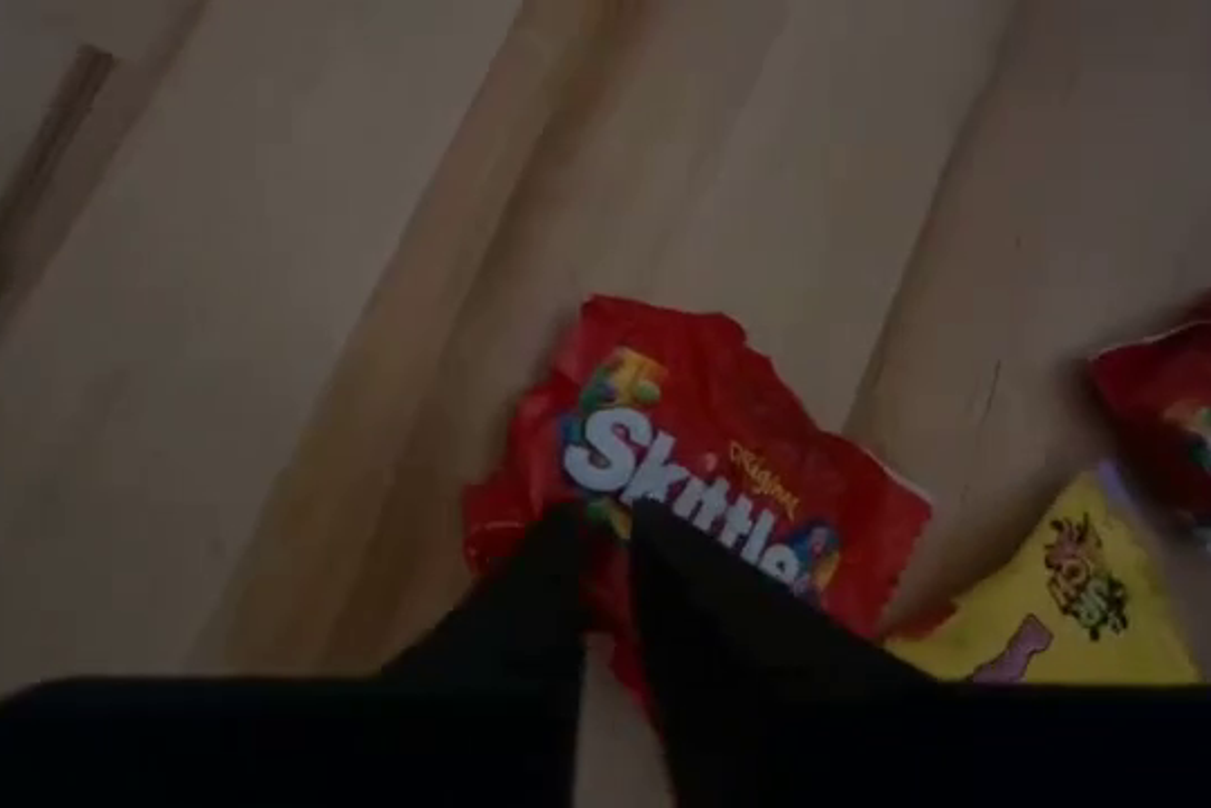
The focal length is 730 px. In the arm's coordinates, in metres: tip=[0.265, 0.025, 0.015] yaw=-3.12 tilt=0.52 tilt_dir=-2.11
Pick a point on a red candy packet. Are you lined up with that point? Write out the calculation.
Red candy packet: pixel (664, 418)
Going straight down, the gripper lands at: (569, 528)
Error right in the picture: about 0.007 m
Error up in the picture: about 0.019 m
Picture right, in the arm's axes = (cos(yaw), sin(yaw)) = (cos(-3.12), sin(-3.12)) = (-1.000, -0.022)
Picture up, in the arm's axes = (-sin(yaw), cos(yaw)) = (0.022, -1.000)
Move = error right * picture right + error up * picture up = 0.007 * (-1.000, -0.022) + 0.019 * (0.022, -1.000) = (-0.007, -0.019) m
Target = tip + move = (0.265, 0.025) + (-0.007, -0.019) = (0.258, 0.006) m
Length of the move = sqrt((-0.007)^2 + (-0.019)^2) = 0.02025 m
Lined up (within 0.02 m)? 0.02025 >= 0.02, so no
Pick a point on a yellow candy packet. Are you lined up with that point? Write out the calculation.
Yellow candy packet: pixel (1064, 620)
Going straight down, the gripper lands at: (569, 528)
Error right in the picture: about 0.101 m
Error up in the picture: about -0.019 m
Picture right, in the arm's axes = (cos(yaw), sin(yaw)) = (cos(-3.12), sin(-3.12)) = (-1.000, -0.022)
Picture up, in the arm's axes = (-sin(yaw), cos(yaw)) = (0.022, -1.000)
Move = error right * picture right + error up * picture up = 0.101 * (-1.000, -0.022) + (-0.019) * (0.022, -1.000) = (-0.101, 0.017) m
Target = tip + move = (0.265, 0.025) + (-0.101, 0.017) = (0.164, 0.042) m
Length of the move = sqrt((-0.101)^2 + 0.017^2) = 0.102 m
Lined up (within 0.02 m)? 0.102 >= 0.02, so no
